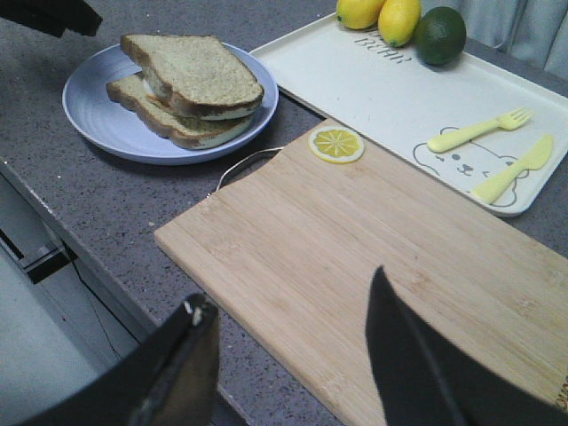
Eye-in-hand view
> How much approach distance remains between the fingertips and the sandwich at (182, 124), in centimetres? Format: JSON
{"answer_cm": 34.8}
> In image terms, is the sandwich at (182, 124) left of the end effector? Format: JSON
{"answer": true}
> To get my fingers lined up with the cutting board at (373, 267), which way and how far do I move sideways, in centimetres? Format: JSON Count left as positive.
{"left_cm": -7.1}
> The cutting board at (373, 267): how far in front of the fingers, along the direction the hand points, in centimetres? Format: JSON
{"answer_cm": 22.0}
